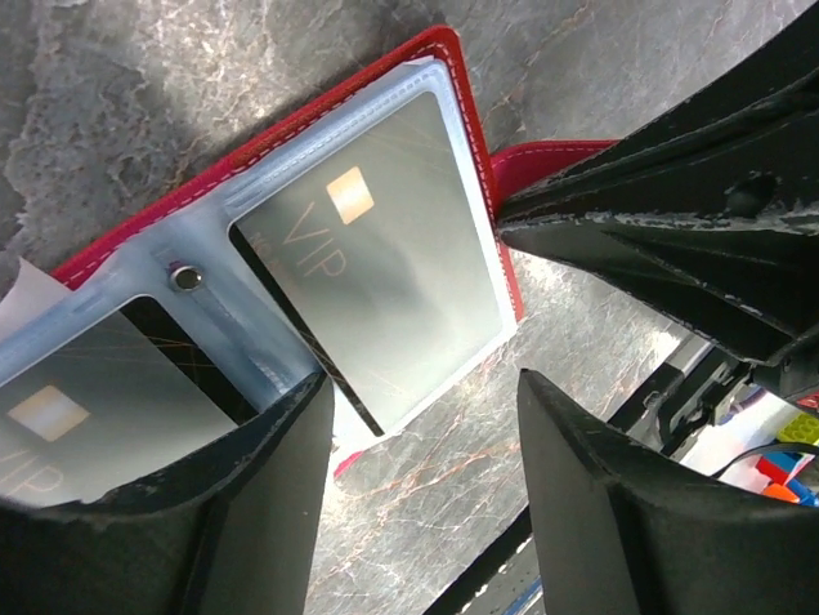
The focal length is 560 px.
In order to align with the red card holder at pixel (x=527, y=161), should the arm translate left or right?

right

How far must the end effector move forward until its tips are level with the red card holder at pixel (x=527, y=161)?

5.1 centimetres

